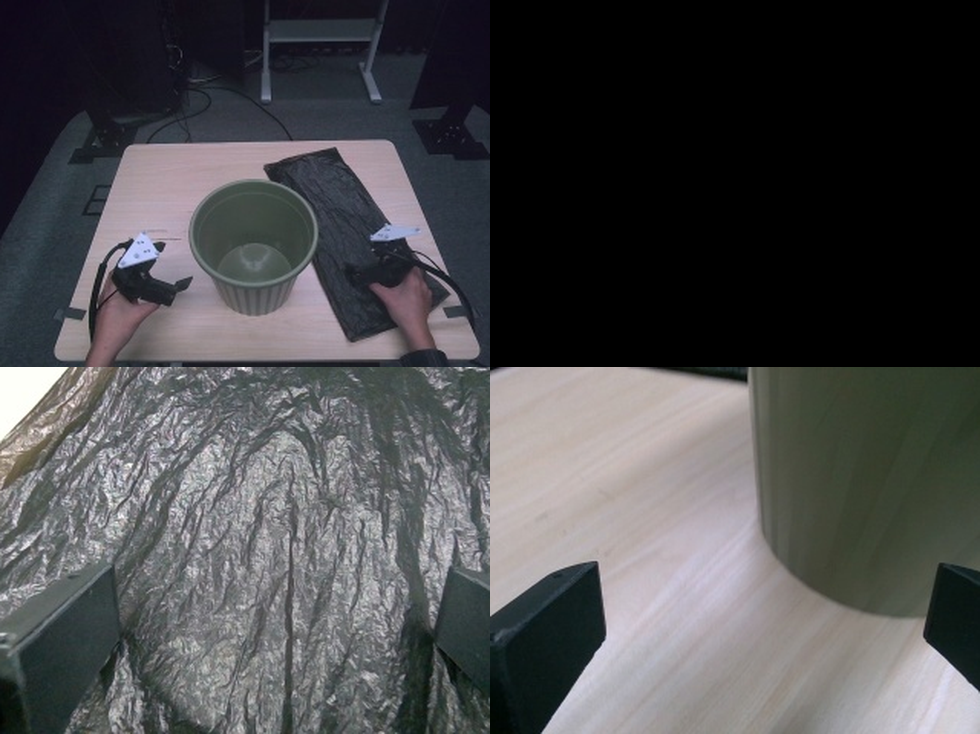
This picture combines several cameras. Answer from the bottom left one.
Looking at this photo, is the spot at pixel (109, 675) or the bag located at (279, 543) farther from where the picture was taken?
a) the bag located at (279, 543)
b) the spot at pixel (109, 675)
a) the bag located at (279, 543)
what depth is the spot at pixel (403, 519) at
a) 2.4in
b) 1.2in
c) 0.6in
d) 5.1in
d) 5.1in
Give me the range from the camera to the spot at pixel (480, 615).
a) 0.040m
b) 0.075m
b) 0.075m
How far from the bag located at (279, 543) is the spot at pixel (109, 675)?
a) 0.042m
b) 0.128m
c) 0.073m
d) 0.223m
c) 0.073m
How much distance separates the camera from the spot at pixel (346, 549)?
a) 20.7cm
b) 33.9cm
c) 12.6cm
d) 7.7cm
c) 12.6cm
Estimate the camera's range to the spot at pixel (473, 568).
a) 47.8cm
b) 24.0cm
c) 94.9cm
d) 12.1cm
d) 12.1cm
